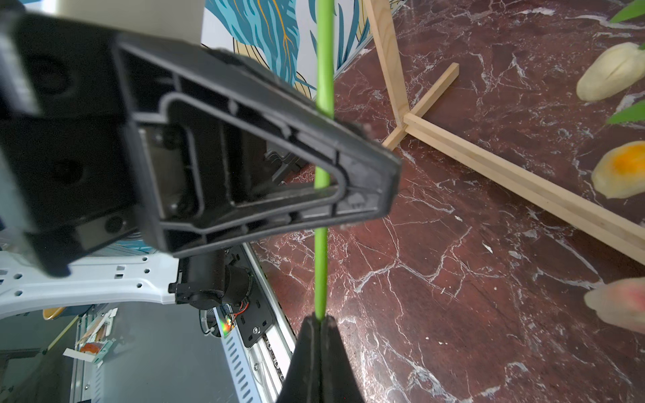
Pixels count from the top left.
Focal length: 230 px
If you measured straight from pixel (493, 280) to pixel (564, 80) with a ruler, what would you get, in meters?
0.301 meters
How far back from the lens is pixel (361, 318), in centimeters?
34.1 centimeters
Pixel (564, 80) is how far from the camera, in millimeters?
336 millimeters
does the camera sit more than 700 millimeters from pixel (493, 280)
no
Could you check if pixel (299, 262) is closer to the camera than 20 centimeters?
no
